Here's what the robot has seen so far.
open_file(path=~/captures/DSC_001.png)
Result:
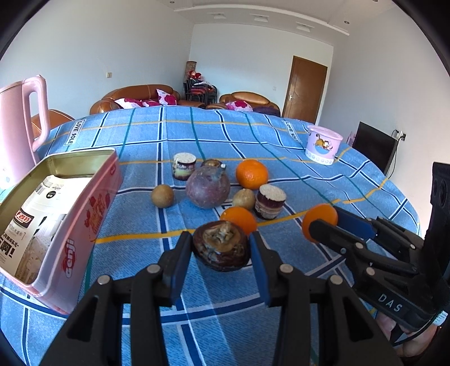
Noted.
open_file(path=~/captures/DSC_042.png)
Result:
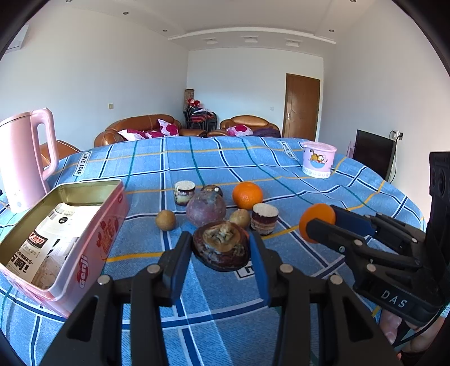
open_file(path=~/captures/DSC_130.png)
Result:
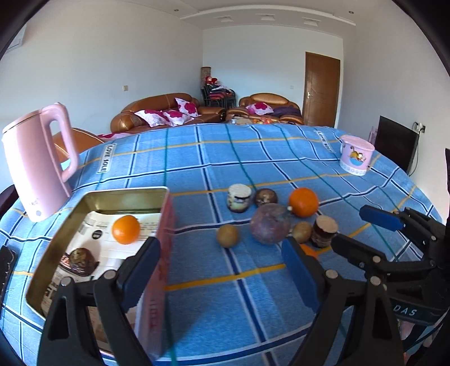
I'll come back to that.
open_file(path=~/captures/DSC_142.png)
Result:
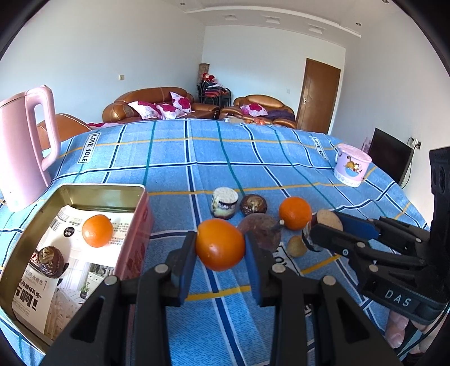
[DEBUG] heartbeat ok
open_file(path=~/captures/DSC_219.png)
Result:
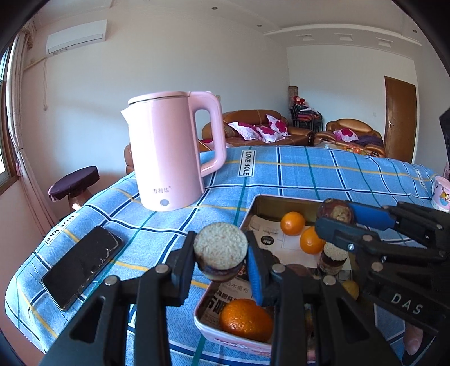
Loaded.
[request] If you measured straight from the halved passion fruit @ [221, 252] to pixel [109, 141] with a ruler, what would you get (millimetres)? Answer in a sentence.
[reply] As the crow flies, the halved passion fruit @ [221, 252] to pixel [109, 141] is 2175 millimeters.
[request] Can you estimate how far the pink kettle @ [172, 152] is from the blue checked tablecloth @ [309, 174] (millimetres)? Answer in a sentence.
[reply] The estimated distance from the pink kettle @ [172, 152] to the blue checked tablecloth @ [309, 174] is 299 millimeters.
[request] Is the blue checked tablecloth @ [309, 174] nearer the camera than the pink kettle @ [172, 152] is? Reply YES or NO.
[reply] NO
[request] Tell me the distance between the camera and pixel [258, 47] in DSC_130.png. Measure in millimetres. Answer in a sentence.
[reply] The depth of pixel [258, 47] in DSC_130.png is 2950 millimeters.
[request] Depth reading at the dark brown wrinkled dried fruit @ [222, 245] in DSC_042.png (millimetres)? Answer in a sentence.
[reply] The camera sees the dark brown wrinkled dried fruit @ [222, 245] in DSC_042.png at a depth of 103 millimeters.
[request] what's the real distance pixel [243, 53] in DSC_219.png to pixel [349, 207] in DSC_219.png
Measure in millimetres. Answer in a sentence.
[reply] The Euclidean distance from pixel [243, 53] in DSC_219.png to pixel [349, 207] in DSC_219.png measures 3571 millimeters.
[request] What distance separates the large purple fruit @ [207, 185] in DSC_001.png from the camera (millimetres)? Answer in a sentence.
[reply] Looking through the camera, the large purple fruit @ [207, 185] in DSC_001.png is about 174 millimeters away.
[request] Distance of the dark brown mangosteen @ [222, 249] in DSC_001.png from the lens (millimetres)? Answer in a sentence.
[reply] The photo places the dark brown mangosteen @ [222, 249] in DSC_001.png at a depth of 102 millimeters.
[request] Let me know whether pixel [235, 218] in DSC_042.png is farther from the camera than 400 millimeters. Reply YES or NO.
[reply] NO
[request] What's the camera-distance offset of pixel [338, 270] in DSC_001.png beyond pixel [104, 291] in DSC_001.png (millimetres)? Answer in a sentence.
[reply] The offset in depth of pixel [338, 270] in DSC_001.png relative to pixel [104, 291] in DSC_001.png is 82 millimeters.
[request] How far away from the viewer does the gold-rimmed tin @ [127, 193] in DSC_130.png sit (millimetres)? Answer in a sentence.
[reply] The distance between the lens and the gold-rimmed tin @ [127, 193] in DSC_130.png is 217 millimeters.
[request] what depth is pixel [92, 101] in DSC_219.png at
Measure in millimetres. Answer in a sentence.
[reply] The distance between the lens and pixel [92, 101] in DSC_219.png is 1370 millimeters.
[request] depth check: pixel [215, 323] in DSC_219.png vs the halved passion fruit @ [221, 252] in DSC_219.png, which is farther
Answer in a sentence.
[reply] Looking at pixel [215, 323] in DSC_219.png and the halved passion fruit @ [221, 252] in DSC_219.png, the one further back is pixel [215, 323] in DSC_219.png.
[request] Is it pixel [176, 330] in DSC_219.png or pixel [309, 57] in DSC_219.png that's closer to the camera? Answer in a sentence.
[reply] In the depth comparison of pixel [176, 330] in DSC_219.png and pixel [309, 57] in DSC_219.png, the closer one is pixel [176, 330] in DSC_219.png.
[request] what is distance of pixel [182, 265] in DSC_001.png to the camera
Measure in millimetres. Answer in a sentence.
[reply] Pixel [182, 265] in DSC_001.png sits 87 millimeters from the camera.
